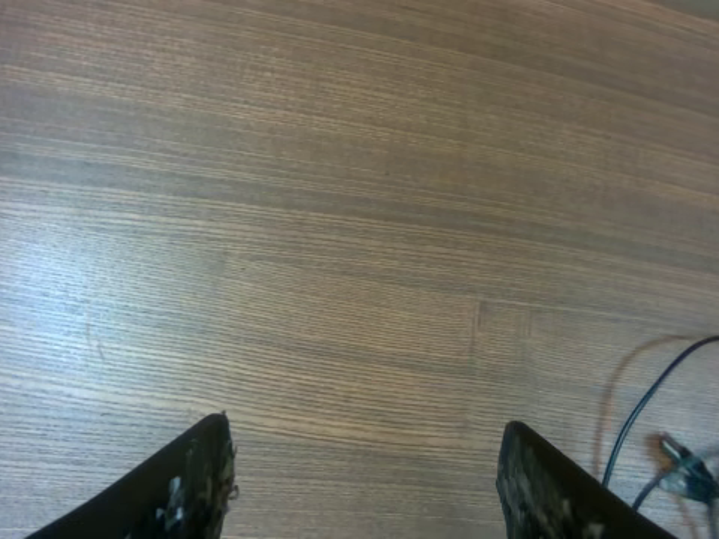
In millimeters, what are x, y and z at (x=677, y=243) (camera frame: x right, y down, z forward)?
(239, -20, 356)

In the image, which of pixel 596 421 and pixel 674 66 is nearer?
pixel 596 421

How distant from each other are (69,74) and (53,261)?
0.12 metres

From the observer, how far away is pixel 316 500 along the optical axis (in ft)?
0.91

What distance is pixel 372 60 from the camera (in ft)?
1.13

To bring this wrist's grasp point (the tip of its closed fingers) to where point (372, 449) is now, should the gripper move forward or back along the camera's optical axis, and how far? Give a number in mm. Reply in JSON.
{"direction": "forward", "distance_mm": 193}

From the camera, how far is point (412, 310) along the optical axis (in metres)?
0.31

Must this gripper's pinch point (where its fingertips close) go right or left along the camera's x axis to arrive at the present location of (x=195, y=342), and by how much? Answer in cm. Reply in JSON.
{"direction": "left", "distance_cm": 9.7}

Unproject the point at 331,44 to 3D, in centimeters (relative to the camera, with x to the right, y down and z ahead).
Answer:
(-1.9, -15.9, 34.3)

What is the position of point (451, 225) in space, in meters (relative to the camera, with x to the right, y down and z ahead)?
(0.063, -0.030, 0.328)

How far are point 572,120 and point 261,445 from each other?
31.7 cm

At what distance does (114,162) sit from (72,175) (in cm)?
2.5

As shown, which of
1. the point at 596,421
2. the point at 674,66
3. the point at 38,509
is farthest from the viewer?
the point at 674,66

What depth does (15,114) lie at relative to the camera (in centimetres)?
29.6

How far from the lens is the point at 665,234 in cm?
35.6

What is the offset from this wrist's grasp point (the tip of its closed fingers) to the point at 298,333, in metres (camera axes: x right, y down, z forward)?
(-0.038, 0.005, 0.201)

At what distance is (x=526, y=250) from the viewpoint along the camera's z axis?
1.094ft

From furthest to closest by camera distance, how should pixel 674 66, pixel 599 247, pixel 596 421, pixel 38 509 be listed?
pixel 674 66 > pixel 599 247 > pixel 596 421 > pixel 38 509

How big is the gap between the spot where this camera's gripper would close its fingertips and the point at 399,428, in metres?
0.21

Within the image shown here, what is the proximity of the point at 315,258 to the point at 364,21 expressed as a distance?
181 mm

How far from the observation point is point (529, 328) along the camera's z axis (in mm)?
321

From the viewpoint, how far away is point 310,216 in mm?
313

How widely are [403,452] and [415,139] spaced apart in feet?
0.68

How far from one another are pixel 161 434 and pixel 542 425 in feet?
0.76

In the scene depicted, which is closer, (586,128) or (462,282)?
(462,282)

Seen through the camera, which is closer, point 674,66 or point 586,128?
point 586,128

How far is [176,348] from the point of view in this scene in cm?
28.3
